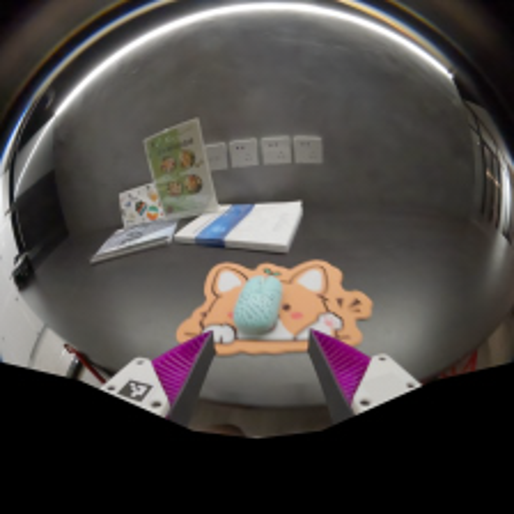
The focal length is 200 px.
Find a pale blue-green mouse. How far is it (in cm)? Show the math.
Position in the image: (260, 301)
Endpoints: (235, 306), (278, 306)
Size in the image = 278 - 235 = 43 px
Actual size ≈ 5.7 cm
Depth = focal length * actual size / size in the image = 200 * 5.7 / 43 = 26.5 cm
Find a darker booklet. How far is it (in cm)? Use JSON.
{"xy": [134, 239], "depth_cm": 54.4}
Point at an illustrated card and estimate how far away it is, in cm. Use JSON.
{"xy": [177, 166], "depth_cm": 55.2}
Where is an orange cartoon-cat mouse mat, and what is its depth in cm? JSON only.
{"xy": [329, 299], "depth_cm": 28.6}
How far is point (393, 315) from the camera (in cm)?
23.6
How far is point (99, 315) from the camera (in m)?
0.287
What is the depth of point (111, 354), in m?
0.216
